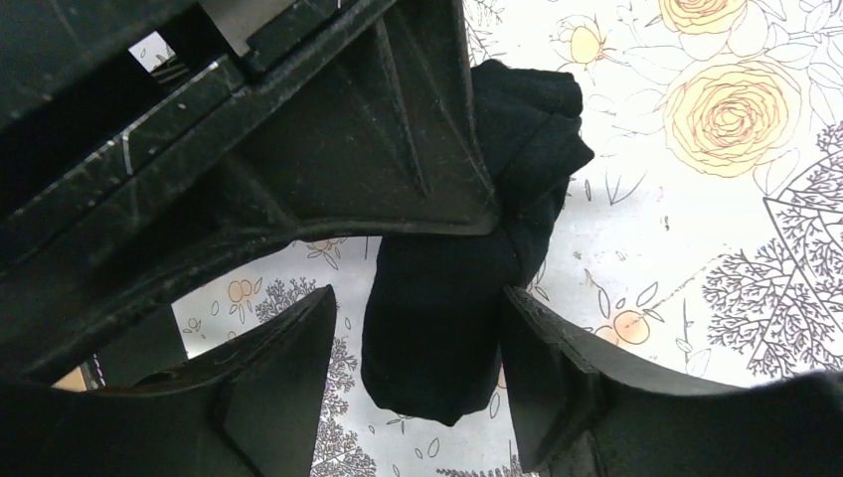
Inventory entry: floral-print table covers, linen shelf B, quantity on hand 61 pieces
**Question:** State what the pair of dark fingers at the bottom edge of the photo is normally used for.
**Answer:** They are normally used for gripping and holding objects.

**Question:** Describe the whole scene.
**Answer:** A folded piece of black fabric lies on a white surface printed with line-drawn flowers and leaves, some filled in yellow-orange. A large, scuffed black plastic structure extends in from the upper left and partly covers the fabric. Two dark gripper fingers reach in from the bottom edge.

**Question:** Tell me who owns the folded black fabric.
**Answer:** Can't tell from the photo.

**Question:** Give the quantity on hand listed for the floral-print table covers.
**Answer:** The quantity on hand is 61 pieces.

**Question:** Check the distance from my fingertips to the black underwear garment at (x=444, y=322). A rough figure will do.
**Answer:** ~2 cm

